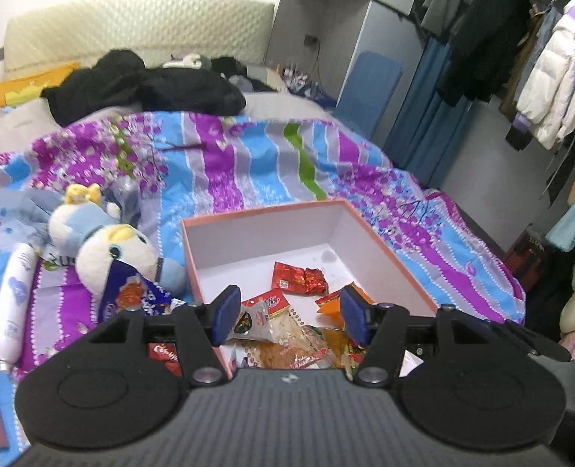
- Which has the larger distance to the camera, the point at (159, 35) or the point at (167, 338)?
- The point at (159, 35)
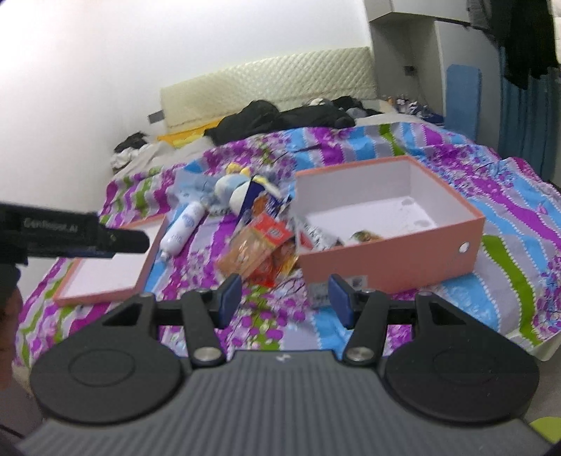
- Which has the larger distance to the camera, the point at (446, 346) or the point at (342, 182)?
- The point at (342, 182)
